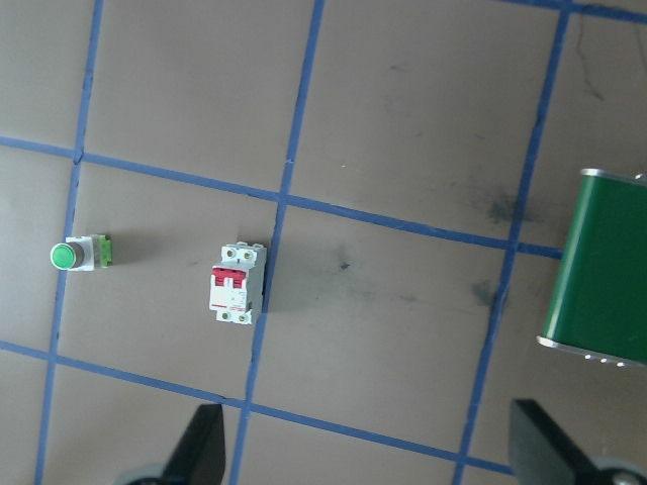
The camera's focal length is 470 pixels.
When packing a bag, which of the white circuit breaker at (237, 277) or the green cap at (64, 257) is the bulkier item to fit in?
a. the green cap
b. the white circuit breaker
b
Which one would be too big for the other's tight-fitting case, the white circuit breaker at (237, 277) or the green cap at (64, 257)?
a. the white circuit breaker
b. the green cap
a
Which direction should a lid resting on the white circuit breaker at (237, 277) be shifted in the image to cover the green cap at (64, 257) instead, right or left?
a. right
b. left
b
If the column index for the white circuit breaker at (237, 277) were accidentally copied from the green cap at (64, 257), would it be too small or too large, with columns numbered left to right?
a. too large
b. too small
b
